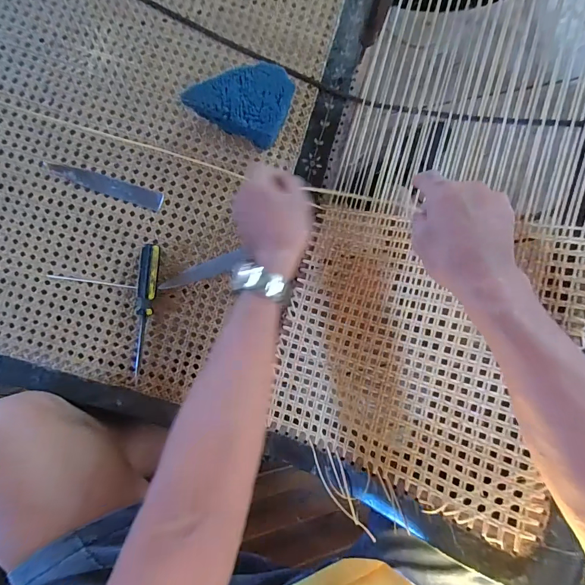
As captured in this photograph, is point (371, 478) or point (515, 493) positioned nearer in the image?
point (515, 493)

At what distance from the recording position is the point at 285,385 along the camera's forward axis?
1.472 feet

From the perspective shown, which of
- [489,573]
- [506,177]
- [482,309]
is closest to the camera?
[482,309]

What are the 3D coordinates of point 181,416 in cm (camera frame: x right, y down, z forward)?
(-9.4, 10.5, 30.2)

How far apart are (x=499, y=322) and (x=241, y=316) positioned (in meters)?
0.22

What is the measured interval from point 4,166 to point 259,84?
33.0cm

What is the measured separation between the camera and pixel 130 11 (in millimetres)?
453

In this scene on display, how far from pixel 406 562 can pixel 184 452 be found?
11.92 inches

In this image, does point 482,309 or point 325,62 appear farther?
point 325,62

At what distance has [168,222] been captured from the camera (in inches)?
17.67

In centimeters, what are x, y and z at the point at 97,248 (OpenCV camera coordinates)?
(-24.4, -5.5, 44.0)

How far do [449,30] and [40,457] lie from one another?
68.6 cm

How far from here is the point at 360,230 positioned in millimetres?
440

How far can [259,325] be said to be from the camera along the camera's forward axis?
334mm

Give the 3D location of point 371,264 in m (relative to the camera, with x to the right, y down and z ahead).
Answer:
(0.095, -0.034, 0.429)

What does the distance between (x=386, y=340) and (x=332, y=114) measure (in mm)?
304

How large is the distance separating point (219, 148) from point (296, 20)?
7.99 inches

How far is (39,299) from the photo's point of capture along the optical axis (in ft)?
1.42

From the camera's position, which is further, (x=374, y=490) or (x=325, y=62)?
(x=325, y=62)

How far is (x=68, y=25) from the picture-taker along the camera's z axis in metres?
0.44

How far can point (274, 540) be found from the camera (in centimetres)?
53.5

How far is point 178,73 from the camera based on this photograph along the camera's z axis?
1.492ft

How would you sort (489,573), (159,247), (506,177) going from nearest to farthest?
1. (489,573)
2. (506,177)
3. (159,247)
